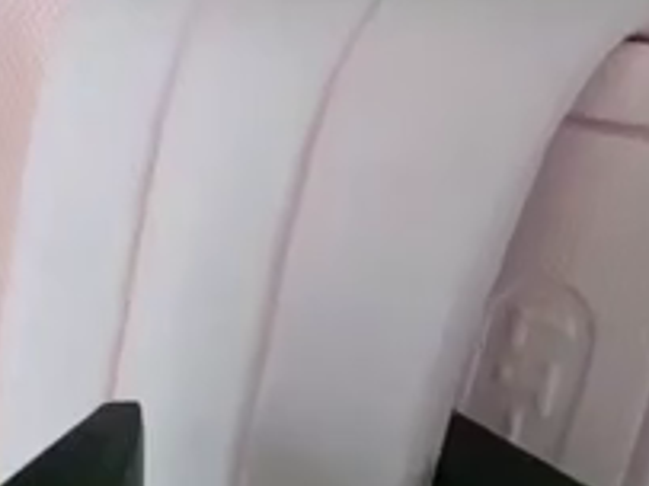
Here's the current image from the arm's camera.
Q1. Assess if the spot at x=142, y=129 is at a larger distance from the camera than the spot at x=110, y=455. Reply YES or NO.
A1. YES

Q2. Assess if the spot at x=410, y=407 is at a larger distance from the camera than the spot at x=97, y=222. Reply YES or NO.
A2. NO

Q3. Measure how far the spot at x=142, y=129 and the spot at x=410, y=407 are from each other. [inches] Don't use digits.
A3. two inches

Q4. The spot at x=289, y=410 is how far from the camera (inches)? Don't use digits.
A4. four inches

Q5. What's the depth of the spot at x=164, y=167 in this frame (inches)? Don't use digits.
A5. five inches

